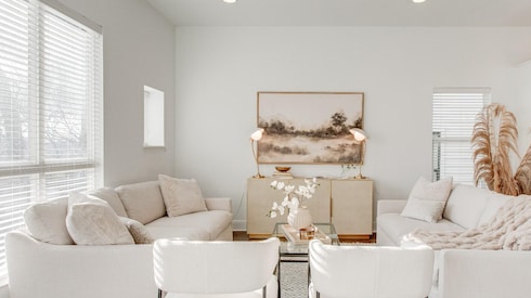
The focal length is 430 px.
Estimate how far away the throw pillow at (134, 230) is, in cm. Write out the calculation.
Edge pixels: (119, 217), (153, 242)
Real size ≈ 27.7 cm
Size in the image = √((153 - 119)² + (242 - 217)²) = 42 px
Distance = focal length · real size / size in the image = 430 · 27.7 / 42 = 283.6 cm
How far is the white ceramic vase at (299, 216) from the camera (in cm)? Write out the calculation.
Edge pixels: (287, 218), (312, 218)
Real size ≈ 20.4 cm
Size in the image = 312 - 287 = 25 px
Distance = focal length · real size / size in the image = 430 · 20.4 / 25 = 350.9 cm
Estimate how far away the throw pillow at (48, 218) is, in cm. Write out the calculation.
Edge pixels: (23, 219), (66, 219)
Real size ≈ 26.0 cm
Size in the image = 66 - 23 = 43 px
Distance = focal length · real size / size in the image = 430 · 26.0 / 43 = 260.0 cm
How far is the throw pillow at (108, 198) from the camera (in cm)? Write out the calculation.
Edge pixels: (91, 190), (127, 216)
Real size ≈ 38.2 cm
Size in the image = √((127 - 91)² + (216 - 190)²) = 44 px
Distance = focal length · real size / size in the image = 430 · 38.2 / 44 = 373.3 cm
